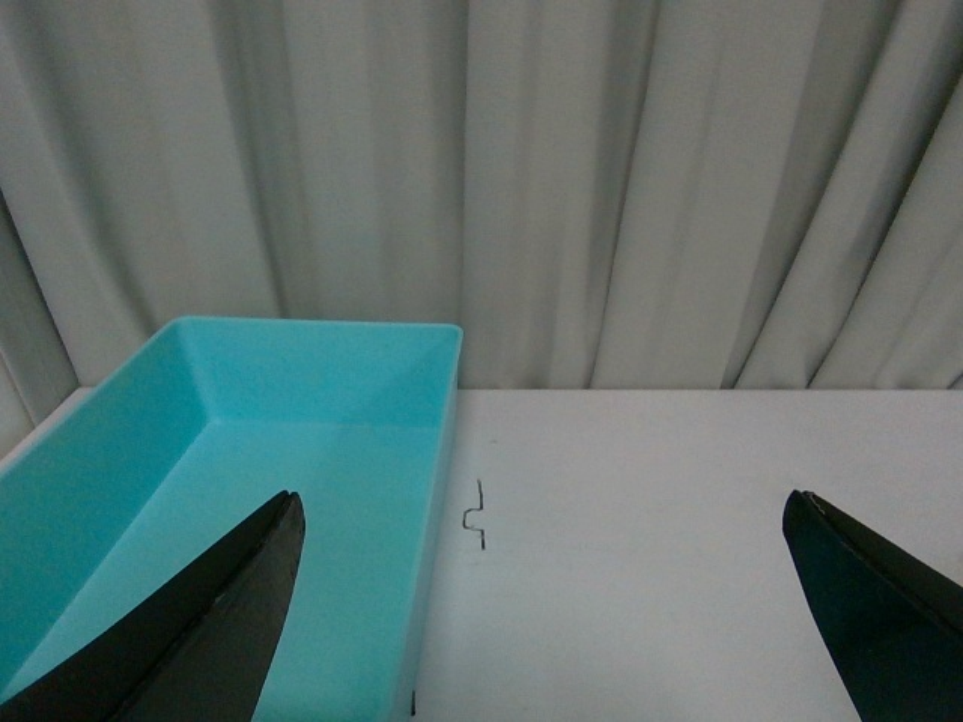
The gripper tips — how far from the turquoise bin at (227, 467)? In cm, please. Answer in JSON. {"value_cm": 44.7}
